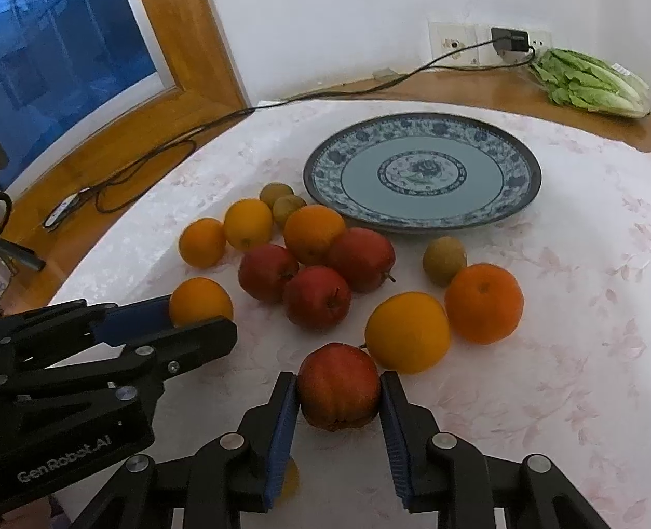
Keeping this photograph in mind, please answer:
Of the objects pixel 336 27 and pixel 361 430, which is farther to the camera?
pixel 336 27

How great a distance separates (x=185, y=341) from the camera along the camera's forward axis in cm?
12.0

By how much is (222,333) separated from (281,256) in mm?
52

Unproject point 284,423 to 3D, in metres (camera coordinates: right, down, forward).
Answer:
(-0.013, 0.047, 0.086)

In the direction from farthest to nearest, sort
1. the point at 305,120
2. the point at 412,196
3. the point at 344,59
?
the point at 344,59
the point at 305,120
the point at 412,196

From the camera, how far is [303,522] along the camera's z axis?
0.315 ft

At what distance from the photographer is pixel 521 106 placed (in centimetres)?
32.2

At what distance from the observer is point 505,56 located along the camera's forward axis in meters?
0.436

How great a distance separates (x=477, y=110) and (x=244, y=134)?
11.47 inches

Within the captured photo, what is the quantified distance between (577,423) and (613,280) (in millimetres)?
94

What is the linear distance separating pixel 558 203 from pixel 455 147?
100mm

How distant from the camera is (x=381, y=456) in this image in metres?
0.110

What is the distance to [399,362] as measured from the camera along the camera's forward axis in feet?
0.386

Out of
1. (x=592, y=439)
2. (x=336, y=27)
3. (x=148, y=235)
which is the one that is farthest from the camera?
(x=336, y=27)

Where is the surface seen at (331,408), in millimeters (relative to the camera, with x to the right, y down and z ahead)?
(2, 49, 101)

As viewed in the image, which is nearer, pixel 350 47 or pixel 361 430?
pixel 361 430

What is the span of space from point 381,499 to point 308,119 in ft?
1.299

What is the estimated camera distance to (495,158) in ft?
0.727

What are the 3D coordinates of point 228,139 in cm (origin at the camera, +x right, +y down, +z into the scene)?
(-13.0, -16.8, 39.0)

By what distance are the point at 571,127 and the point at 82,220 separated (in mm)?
693

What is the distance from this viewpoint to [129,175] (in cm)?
45.7

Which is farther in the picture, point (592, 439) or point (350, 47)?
point (350, 47)

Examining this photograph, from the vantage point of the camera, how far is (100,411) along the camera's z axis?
0.207 ft
